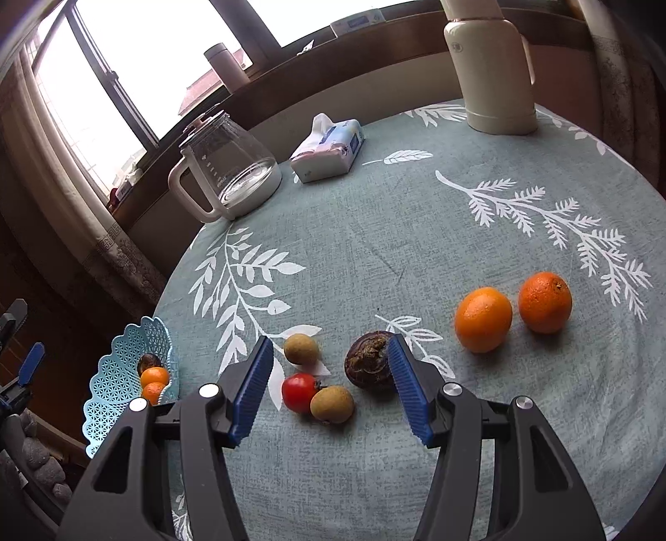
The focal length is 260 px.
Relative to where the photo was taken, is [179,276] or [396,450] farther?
[179,276]

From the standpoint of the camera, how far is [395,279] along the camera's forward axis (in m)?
0.21

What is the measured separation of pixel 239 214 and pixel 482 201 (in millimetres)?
405

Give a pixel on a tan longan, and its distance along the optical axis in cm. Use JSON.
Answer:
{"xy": [331, 403], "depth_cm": 14.5}

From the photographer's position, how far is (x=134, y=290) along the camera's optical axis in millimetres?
922

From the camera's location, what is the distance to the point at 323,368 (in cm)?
19.0

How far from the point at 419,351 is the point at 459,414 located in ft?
0.35

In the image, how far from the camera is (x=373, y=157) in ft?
1.22

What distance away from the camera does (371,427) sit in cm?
14.4

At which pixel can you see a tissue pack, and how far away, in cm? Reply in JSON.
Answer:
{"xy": [328, 148], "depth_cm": 35.3}

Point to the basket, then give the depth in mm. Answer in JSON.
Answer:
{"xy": [121, 374], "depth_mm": 262}

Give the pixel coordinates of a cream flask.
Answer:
(491, 70)

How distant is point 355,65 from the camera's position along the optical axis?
0.46 meters

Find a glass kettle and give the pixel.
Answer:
(227, 166)

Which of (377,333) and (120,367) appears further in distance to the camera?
(120,367)

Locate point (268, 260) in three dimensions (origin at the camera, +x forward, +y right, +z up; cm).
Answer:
(31.4, -7.8, 1.8)

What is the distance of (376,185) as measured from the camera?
0.30 m

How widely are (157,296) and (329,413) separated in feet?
3.40

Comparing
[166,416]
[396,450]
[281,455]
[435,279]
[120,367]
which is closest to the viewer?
[166,416]

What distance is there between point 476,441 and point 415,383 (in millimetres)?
34

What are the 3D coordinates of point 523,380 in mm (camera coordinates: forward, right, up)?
(115, 119, -65)

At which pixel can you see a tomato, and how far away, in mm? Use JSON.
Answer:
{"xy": [300, 392], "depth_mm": 162}

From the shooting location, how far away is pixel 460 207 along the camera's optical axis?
22.5cm
